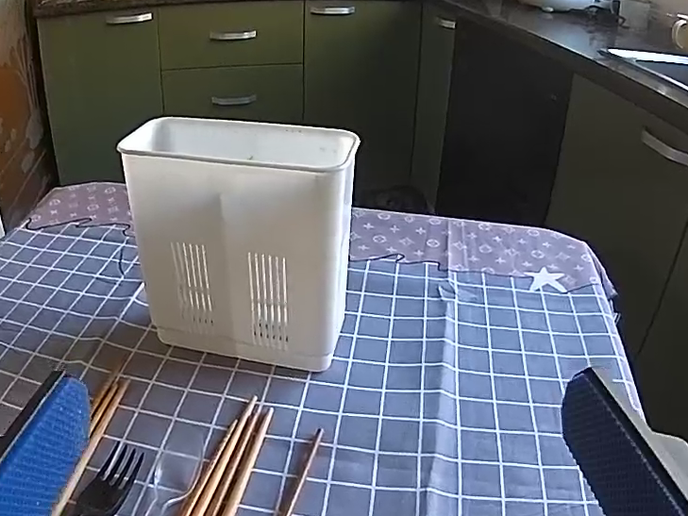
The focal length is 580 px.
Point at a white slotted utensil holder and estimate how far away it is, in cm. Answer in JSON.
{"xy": [251, 235], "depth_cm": 34.8}
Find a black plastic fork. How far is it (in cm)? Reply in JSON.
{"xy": [104, 497], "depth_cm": 29.3}
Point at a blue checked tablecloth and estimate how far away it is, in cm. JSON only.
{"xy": [466, 447], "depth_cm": 33.7}
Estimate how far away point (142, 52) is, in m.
1.756
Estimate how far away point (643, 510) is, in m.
0.074
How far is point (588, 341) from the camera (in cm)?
42.1
